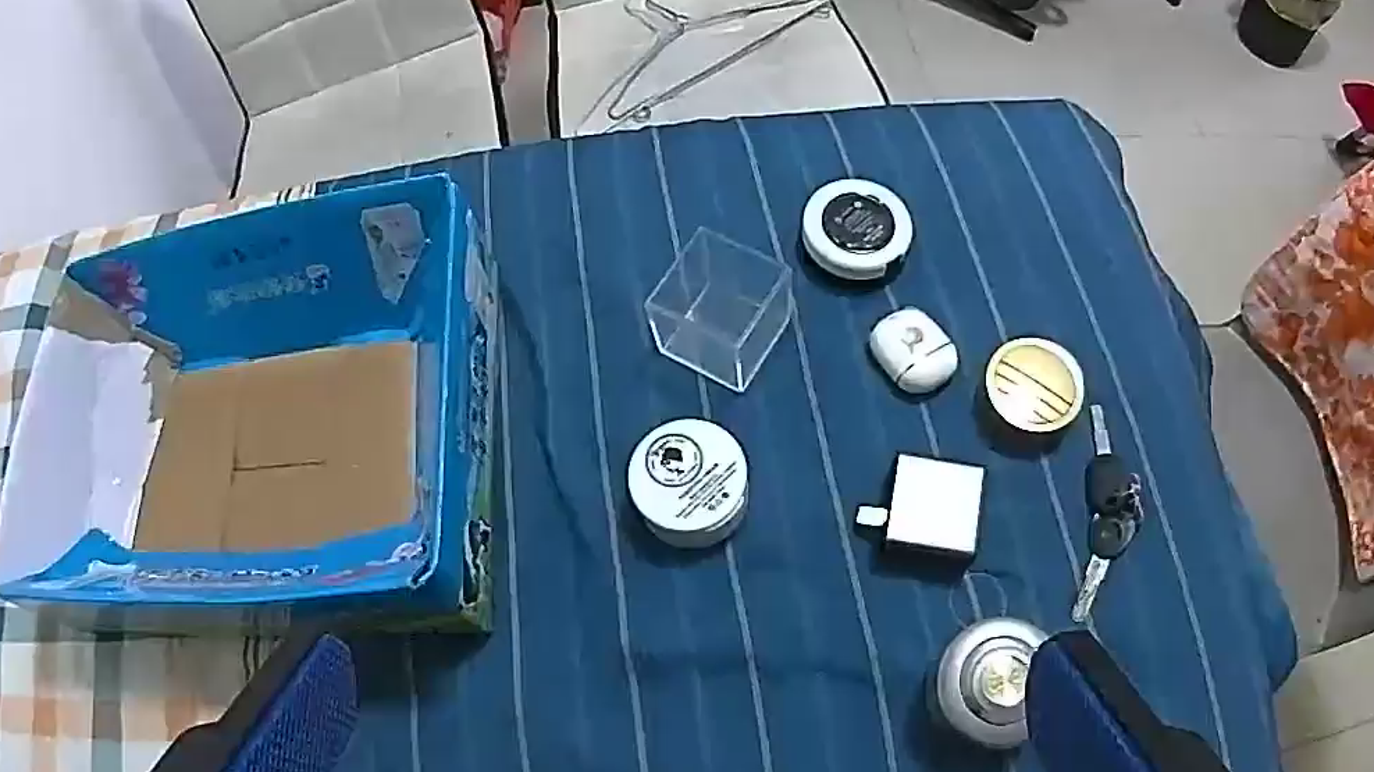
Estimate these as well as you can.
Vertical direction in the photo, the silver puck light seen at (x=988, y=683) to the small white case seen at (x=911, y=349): up.
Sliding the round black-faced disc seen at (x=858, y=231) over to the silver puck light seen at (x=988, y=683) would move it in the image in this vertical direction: down.
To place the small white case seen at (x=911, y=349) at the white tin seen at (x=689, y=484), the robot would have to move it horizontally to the left in the image.
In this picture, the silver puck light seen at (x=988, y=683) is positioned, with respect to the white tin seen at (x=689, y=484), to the right.
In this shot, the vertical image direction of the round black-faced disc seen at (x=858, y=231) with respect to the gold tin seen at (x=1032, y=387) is up.
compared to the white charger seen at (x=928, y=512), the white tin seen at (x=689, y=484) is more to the left in this shot.
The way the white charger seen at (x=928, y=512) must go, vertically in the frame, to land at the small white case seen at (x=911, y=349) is up.
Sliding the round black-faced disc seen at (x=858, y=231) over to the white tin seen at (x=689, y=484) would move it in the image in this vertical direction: down.
